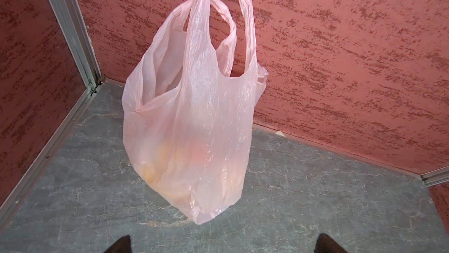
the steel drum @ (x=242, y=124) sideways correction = Not visible
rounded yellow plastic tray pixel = Rounded yellow plastic tray not visible
the plastic bag distance from fingertips = 187 mm
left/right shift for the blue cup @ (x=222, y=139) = Not in view
